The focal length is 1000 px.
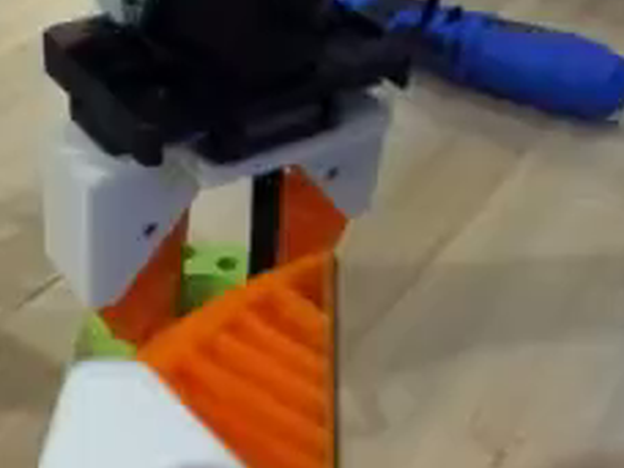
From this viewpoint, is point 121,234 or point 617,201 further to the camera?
point 617,201

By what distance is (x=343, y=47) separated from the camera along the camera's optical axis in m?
0.32

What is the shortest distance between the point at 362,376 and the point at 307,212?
8.8 cm

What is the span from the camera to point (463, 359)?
1.389 feet

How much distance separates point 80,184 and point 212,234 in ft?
0.61

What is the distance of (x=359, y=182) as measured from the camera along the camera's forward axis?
366 mm

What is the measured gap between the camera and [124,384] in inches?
5.92

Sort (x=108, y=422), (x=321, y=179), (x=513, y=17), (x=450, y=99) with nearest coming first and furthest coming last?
(x=108, y=422)
(x=321, y=179)
(x=450, y=99)
(x=513, y=17)

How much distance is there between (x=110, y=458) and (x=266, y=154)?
17.8 cm

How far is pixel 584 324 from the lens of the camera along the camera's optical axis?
0.45 meters

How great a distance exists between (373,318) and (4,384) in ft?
0.52

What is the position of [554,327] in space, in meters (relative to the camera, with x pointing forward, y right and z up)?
(0.443, 0.108, -0.042)

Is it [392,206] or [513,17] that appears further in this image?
[513,17]

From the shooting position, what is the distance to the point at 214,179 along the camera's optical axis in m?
0.30

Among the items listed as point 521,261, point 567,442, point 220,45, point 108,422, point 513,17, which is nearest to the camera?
point 108,422

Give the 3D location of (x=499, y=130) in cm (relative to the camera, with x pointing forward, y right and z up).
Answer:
(59.0, 11.1, 6.1)

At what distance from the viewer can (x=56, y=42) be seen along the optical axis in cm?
30.2

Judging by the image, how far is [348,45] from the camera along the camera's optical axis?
1.048ft

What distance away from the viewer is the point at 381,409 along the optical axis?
15.62 inches

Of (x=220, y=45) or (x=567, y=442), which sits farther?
(x=567, y=442)

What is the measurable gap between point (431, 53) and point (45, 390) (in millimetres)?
341

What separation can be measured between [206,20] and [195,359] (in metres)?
0.15

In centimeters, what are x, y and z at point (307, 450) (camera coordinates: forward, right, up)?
(14.6, -0.1, -3.2)
